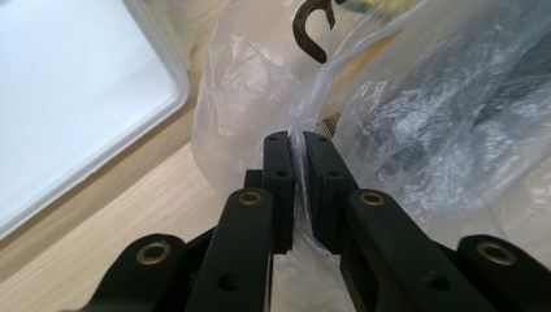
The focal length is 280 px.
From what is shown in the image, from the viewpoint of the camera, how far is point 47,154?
18.3 cm

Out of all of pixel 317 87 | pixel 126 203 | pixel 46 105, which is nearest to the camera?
pixel 317 87

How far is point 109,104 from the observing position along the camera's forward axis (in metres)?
0.190

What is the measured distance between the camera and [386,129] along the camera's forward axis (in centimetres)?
15.9

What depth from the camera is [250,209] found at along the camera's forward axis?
0.071m

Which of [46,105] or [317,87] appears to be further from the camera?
[46,105]

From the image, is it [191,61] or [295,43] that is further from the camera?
[191,61]

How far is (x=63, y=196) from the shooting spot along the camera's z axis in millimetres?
174

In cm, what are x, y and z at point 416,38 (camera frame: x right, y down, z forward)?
(8.6, -7.0, 16.8)

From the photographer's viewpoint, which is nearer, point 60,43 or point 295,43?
point 295,43

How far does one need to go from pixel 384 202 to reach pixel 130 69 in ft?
0.632

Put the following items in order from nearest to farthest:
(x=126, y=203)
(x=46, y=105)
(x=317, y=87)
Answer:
(x=317, y=87), (x=126, y=203), (x=46, y=105)

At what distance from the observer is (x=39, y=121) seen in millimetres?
190

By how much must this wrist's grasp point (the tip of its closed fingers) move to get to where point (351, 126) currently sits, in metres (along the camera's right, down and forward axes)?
(0.033, -0.023, 0.046)

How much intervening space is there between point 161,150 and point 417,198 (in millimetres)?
151

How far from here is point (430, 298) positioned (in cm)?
4.6

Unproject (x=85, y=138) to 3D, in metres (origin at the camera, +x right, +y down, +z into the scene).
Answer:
(-0.125, -0.011, 0.184)

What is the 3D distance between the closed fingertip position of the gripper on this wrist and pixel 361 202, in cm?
4.1

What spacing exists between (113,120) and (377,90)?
0.554 feet

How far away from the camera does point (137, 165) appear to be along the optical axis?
176mm

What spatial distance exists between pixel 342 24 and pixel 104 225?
0.186 metres

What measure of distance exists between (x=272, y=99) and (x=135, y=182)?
9.9cm

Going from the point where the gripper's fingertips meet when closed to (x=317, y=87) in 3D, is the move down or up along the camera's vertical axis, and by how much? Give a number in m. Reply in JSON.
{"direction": "up", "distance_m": 0.043}

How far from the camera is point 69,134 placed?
186 millimetres

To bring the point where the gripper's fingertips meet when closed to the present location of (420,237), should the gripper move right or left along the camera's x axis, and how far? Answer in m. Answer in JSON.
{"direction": "right", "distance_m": 0.021}

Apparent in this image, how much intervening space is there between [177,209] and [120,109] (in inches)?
3.18

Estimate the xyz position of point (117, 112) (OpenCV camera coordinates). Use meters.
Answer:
(-0.105, -0.029, 0.187)
